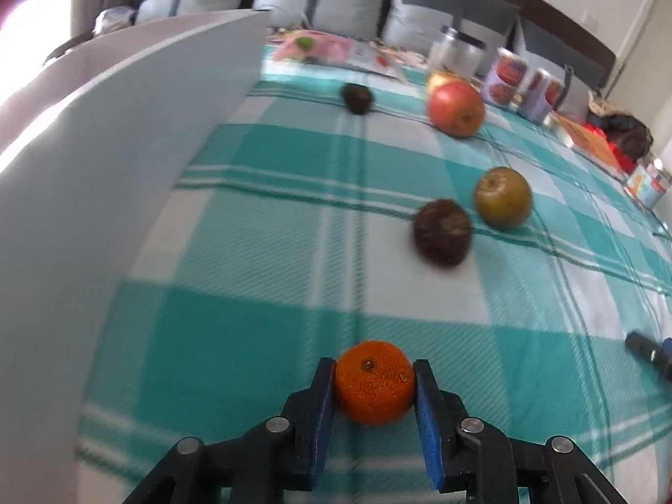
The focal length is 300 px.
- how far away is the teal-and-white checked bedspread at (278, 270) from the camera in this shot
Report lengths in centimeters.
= 15.3
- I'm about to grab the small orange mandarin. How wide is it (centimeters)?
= 2.9
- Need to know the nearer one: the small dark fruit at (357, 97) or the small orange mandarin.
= small orange mandarin
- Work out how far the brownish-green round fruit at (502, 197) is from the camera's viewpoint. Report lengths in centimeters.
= 19.6
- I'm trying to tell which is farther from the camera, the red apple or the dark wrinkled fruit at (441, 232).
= red apple
